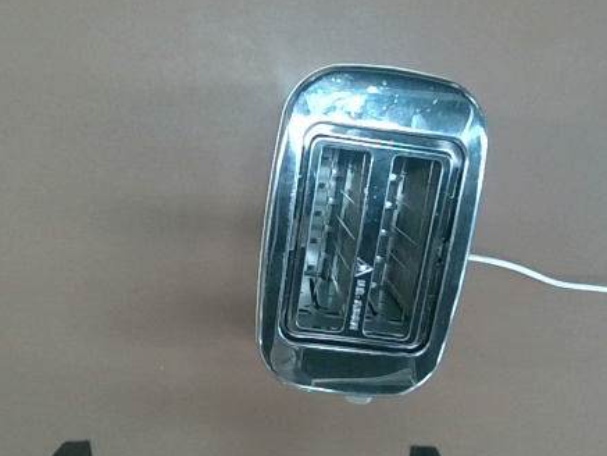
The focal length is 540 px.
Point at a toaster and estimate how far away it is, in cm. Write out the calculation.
Location: (375, 248)
Opposite edges: (359, 401), (395, 68)
Apparent size = sqrt((395 - 359)^2 + (401 - 68)^2) = 335 px
True size ≈ 25.5 cm
Distance from the camera = focal length * true size / apparent size = 540 * 25.5 / 335 = 41.1 cm
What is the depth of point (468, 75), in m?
0.545
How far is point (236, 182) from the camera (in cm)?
56.6
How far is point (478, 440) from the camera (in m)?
0.645
